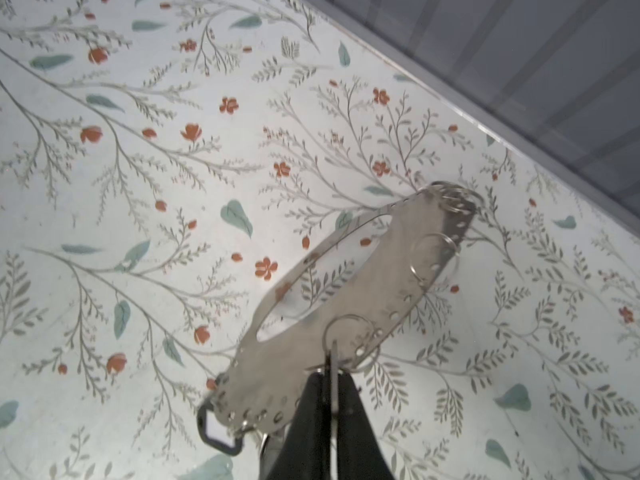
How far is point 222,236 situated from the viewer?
0.21m

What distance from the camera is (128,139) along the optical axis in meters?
0.22

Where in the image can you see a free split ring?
(432, 258)

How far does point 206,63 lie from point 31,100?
0.453 ft

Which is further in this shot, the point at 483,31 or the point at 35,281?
the point at 483,31

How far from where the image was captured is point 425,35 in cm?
28.4

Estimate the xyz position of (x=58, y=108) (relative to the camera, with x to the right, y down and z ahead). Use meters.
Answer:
(-0.210, -0.099, 0.223)

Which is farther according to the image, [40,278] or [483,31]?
[483,31]

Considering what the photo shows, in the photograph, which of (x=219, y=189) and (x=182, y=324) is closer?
(x=182, y=324)

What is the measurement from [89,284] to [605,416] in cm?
40.8

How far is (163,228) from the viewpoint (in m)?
0.21

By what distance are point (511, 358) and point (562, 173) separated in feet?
0.64

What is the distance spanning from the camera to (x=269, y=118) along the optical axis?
24.5cm

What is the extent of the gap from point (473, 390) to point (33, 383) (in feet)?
0.98

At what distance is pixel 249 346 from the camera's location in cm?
19.3

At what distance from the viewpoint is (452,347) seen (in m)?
0.21

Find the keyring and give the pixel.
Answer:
(351, 335)

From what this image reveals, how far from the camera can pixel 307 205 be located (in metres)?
0.23

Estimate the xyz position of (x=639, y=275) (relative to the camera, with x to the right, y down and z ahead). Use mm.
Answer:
(313, 32, 250)
